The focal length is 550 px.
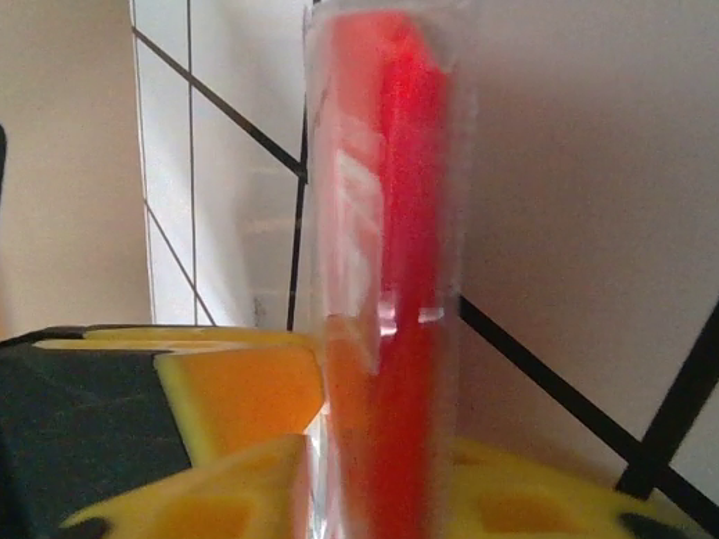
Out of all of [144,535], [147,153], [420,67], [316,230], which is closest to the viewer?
[144,535]

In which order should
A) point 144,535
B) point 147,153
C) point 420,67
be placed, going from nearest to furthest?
point 144,535
point 420,67
point 147,153

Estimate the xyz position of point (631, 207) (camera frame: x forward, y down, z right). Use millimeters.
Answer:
(66, -7, 32)

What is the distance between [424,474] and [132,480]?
0.058 m

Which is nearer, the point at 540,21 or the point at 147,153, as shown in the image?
the point at 540,21

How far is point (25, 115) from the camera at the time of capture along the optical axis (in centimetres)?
34.0

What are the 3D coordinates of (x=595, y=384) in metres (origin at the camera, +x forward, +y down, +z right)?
(0.075, 0.016, 0.032)

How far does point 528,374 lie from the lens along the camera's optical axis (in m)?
0.085

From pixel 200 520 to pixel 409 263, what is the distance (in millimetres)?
48

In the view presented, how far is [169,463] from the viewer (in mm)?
101

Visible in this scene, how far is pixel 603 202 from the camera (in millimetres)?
69

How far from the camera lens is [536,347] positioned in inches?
3.25

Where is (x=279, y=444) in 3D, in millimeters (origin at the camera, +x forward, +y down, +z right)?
(84, 27, -12)

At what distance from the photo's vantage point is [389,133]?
87mm

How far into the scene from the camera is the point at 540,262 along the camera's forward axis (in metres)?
0.079

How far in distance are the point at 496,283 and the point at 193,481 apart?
0.053 meters

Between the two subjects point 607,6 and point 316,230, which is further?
point 316,230

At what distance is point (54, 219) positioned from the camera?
38.4 centimetres

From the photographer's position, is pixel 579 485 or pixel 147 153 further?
pixel 147 153

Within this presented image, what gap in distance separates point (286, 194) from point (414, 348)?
74 millimetres

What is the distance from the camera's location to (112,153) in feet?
1.233

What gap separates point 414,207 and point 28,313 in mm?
424
